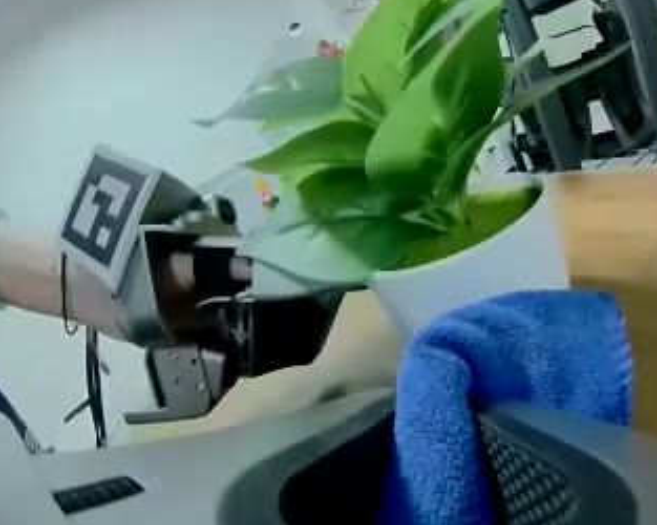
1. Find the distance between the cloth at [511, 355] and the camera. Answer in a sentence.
The depth of the cloth at [511, 355] is 8.9 centimetres.
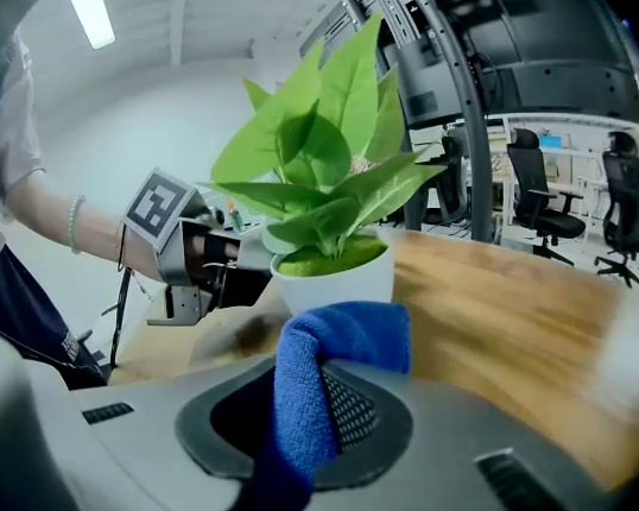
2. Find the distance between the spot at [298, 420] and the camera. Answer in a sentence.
The depth of the spot at [298, 420] is 6.0 centimetres.
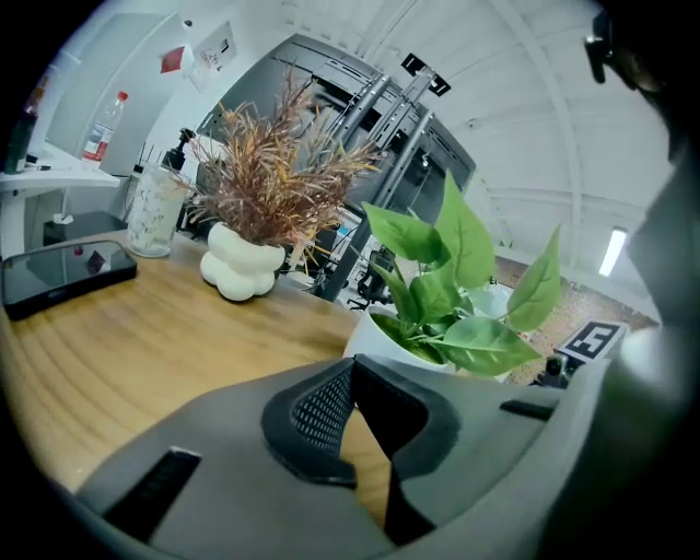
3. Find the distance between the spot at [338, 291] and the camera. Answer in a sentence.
The depth of the spot at [338, 291] is 54.0 centimetres.
